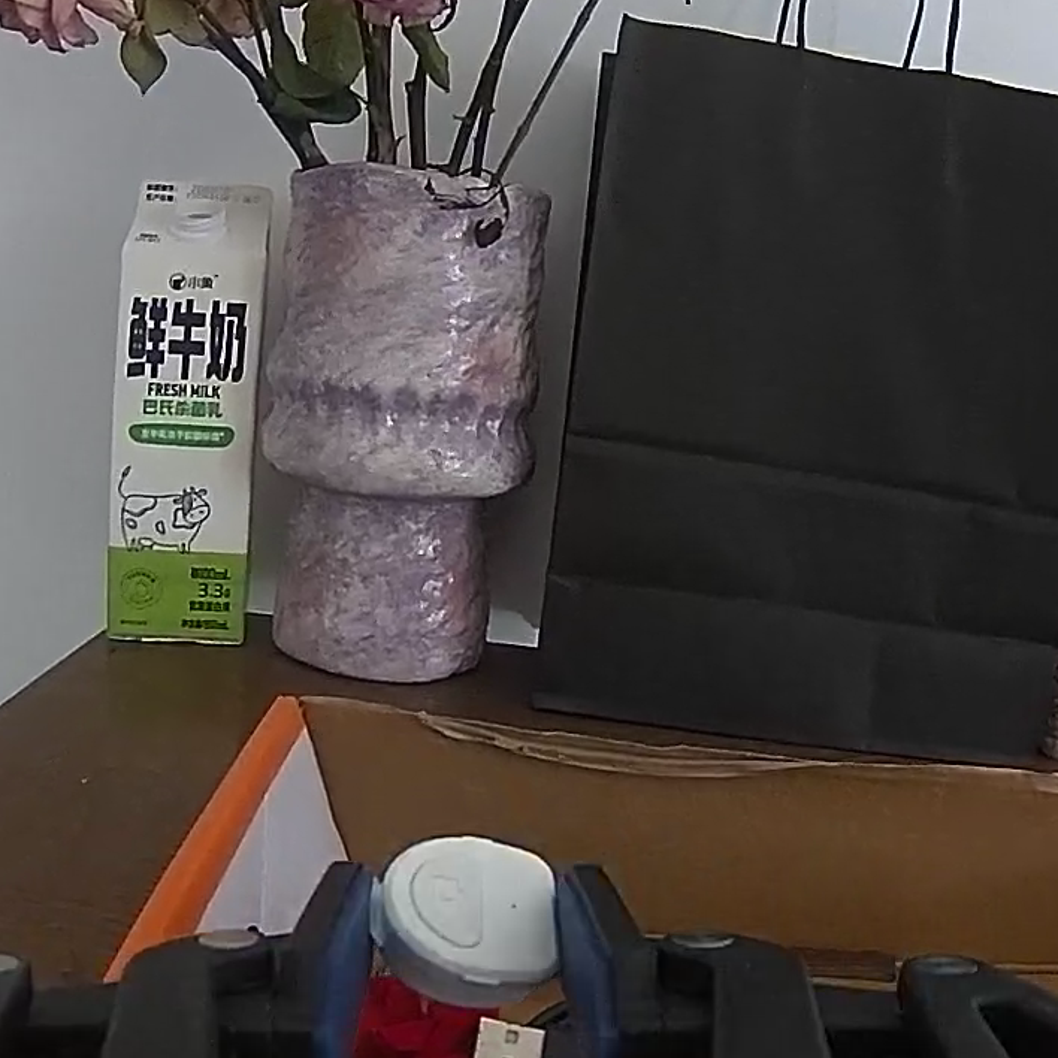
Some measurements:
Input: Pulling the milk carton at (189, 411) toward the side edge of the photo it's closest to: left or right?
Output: left
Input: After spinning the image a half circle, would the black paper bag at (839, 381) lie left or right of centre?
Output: left
